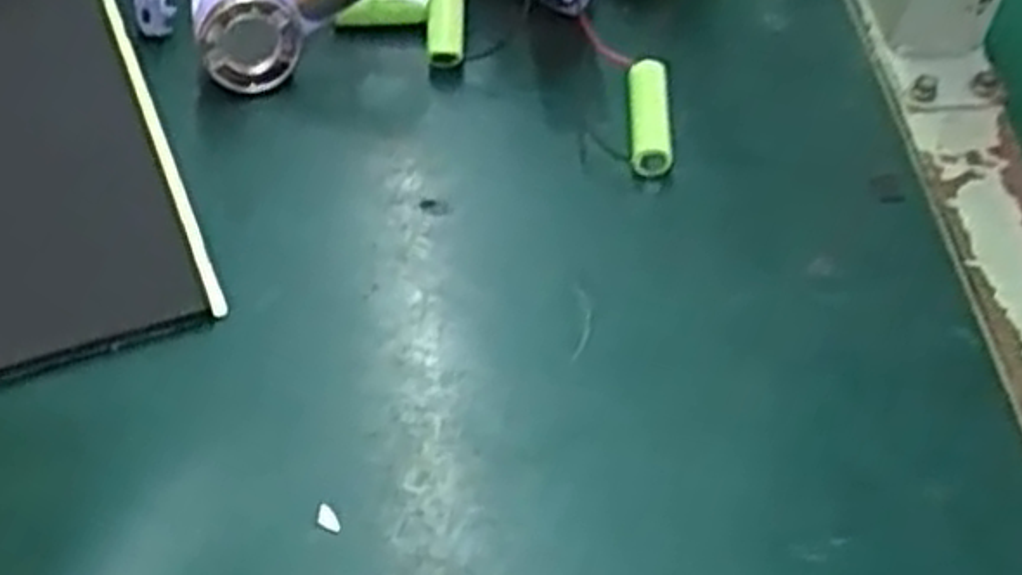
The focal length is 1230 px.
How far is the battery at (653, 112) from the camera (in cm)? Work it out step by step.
Opposite edges: (647, 58), (652, 181)
Real size ≈ 4.6 cm
Apparent size = sqrt((652 - 647)^2 + (181 - 58)^2) = 123 px
Distance = focal length * real size / apparent size = 1230 * 4.6 / 123 = 46.0 cm
